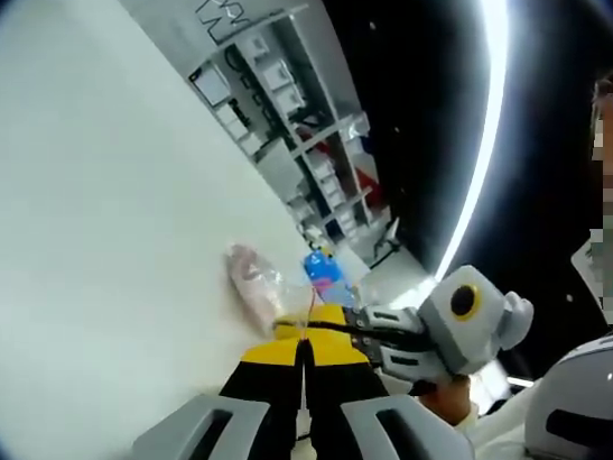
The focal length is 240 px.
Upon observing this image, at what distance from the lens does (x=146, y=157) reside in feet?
0.510

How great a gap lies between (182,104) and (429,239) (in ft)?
17.935

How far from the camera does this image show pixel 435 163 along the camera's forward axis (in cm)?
324.7

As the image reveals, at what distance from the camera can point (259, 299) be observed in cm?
16.5

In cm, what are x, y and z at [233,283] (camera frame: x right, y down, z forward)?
(-5.7, 4.2, 17.7)

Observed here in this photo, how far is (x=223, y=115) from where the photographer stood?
247.1 centimetres

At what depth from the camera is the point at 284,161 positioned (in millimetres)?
1677

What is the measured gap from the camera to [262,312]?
162mm

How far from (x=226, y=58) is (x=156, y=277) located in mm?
3113

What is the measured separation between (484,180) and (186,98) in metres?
2.832

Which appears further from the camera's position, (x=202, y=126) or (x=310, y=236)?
(x=310, y=236)

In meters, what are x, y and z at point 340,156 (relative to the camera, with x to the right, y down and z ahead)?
(0.557, -1.213, 3.779)

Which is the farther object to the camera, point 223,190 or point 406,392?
point 223,190

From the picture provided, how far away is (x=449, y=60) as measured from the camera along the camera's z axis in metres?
1.688

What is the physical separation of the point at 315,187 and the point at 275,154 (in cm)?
280.8

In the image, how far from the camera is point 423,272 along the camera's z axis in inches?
197.55

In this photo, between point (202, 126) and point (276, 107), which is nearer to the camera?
point (202, 126)

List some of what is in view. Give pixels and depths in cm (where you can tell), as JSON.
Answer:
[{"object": "white tabletop", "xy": [85, 222]}, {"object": "resealable bag", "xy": [256, 287], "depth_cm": 16.8}]
